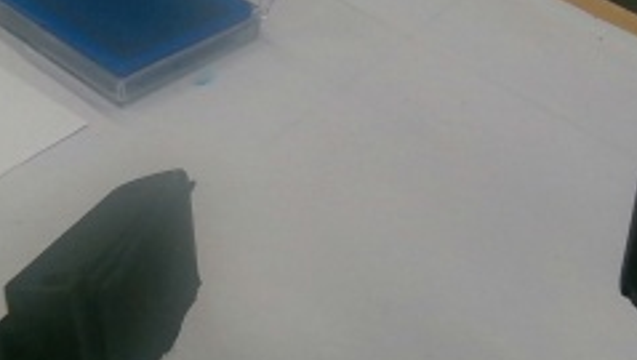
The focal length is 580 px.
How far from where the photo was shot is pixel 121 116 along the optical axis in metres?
0.237

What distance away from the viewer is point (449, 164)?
0.254 meters

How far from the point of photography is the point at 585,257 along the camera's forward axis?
0.750 feet

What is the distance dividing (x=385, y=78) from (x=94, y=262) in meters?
0.239

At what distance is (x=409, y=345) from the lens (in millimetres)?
186

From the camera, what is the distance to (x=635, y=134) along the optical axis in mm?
302

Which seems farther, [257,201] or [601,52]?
[601,52]

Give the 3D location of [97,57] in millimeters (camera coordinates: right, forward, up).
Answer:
(-87, 237, 48)

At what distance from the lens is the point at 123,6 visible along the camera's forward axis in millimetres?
266

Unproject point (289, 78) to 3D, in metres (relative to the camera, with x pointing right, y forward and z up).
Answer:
(-0.013, 0.277, 0.048)

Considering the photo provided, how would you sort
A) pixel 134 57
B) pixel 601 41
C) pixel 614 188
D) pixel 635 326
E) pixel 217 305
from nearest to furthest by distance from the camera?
1. pixel 217 305
2. pixel 635 326
3. pixel 134 57
4. pixel 614 188
5. pixel 601 41

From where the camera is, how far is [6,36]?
258 millimetres

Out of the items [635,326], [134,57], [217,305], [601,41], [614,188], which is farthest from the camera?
[601,41]

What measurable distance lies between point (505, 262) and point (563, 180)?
2.67 inches

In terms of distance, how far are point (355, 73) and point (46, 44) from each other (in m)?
0.138

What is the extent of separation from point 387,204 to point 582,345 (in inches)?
3.47

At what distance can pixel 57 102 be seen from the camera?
23.6cm

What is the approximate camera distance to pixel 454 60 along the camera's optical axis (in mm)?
320

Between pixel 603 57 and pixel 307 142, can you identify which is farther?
pixel 603 57

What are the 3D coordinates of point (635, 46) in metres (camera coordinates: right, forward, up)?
(0.217, 0.380, 0.091)

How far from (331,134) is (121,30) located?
9.9cm

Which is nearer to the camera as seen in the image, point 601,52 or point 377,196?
point 377,196

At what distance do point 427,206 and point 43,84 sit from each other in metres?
0.162
